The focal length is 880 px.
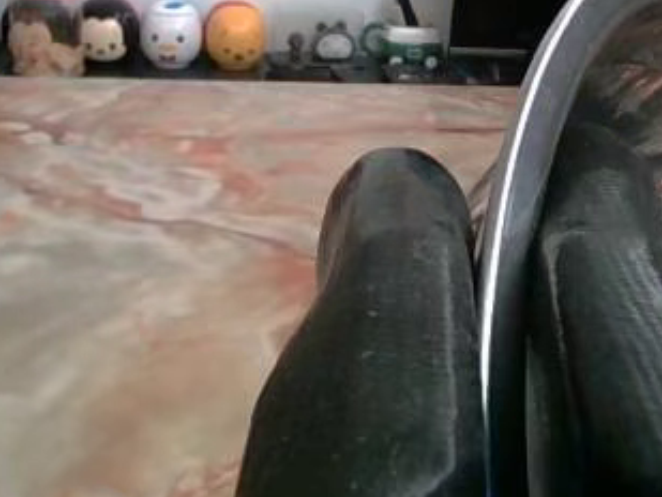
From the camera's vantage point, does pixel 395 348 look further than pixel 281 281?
No

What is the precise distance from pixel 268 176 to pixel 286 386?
23.22 inches

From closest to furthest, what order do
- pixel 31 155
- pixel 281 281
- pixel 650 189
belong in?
pixel 650 189
pixel 281 281
pixel 31 155

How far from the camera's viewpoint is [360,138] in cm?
74.3

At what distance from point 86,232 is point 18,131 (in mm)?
193

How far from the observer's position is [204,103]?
797 millimetres

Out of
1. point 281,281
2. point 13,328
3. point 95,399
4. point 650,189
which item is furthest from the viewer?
point 281,281

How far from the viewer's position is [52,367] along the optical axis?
1.403ft

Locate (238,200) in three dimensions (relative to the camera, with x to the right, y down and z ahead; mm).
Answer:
(-63, -34, 607)

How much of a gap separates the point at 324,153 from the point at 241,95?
0.525 feet

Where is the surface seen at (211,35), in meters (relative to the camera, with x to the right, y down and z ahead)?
(-0.200, -0.357, 1.441)

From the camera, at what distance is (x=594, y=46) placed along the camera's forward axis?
0.094 metres

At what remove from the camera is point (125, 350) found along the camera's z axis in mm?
443

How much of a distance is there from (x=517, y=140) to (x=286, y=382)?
35 mm

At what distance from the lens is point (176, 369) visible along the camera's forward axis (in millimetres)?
430

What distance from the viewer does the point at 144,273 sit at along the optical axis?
1.683 ft

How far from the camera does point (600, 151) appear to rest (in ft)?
0.284

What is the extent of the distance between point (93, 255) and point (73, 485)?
194mm

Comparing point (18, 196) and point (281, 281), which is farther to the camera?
point (18, 196)

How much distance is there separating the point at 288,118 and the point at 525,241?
710 millimetres

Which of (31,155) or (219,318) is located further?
(31,155)

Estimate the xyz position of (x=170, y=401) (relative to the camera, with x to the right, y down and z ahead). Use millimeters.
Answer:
(-71, 67, 408)

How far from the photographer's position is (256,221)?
1.907 ft
